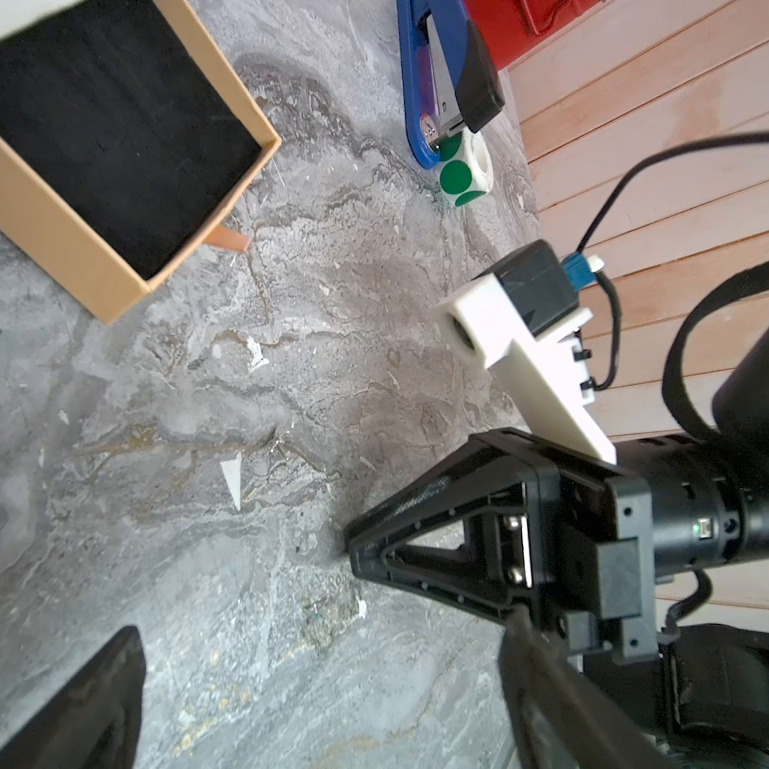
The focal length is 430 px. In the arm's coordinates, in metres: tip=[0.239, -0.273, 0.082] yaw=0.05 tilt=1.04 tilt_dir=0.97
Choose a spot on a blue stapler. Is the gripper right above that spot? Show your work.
Blue stapler: at (451, 84)
Going straight down, the gripper lands at: (173, 602)
Error right in the picture ≈ 0.155 m
Error up in the picture ≈ 0.303 m
Picture right, in the arm's axes = (cos(yaw), sin(yaw)) = (cos(0.05), sin(0.05)) = (0.999, 0.050)
Picture up, in the arm's axes = (-sin(yaw), cos(yaw)) = (-0.050, 0.999)
Move = error right × picture right + error up × picture up = 0.155 × (0.999, 0.050) + 0.303 × (-0.050, 0.999) = (0.140, 0.310) m
Target = tip + move = (0.239, -0.273) + (0.140, 0.310) = (0.379, 0.037) m
Length of the move = √(0.140² + 0.310²) = 0.340 m
Lined up (within 0.02 m)? 0.340 ≥ 0.02, so no
